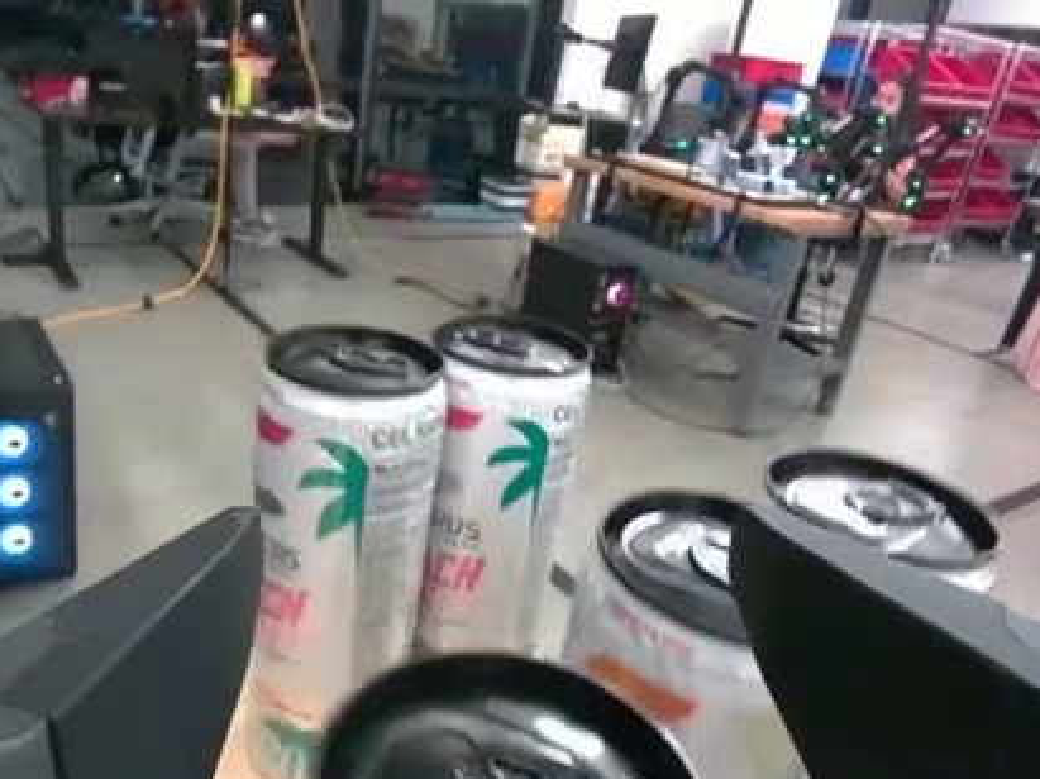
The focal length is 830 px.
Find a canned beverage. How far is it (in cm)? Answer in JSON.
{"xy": [497, 770], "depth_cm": 11.5}
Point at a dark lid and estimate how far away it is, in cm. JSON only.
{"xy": [337, 360], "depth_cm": 23.9}
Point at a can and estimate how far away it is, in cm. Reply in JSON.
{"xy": [512, 360], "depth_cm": 26.1}
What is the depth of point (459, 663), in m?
0.13
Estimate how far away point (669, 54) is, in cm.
414.6
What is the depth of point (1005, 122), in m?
5.58
